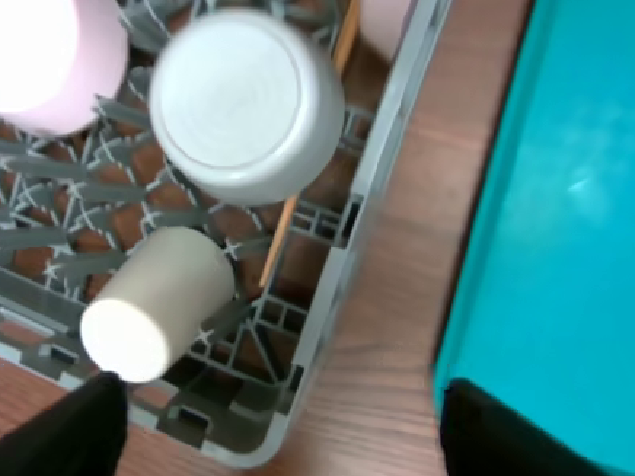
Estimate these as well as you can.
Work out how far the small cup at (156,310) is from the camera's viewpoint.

Approximately 10.1 inches

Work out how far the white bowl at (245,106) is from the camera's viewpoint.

Approximately 9.9 inches

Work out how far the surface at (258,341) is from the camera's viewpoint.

Approximately 13.4 inches

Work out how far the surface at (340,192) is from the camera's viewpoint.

Approximately 13.3 inches

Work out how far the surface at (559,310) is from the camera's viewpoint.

Approximately 12.9 inches

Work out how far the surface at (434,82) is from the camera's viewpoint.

Approximately 13.1 inches

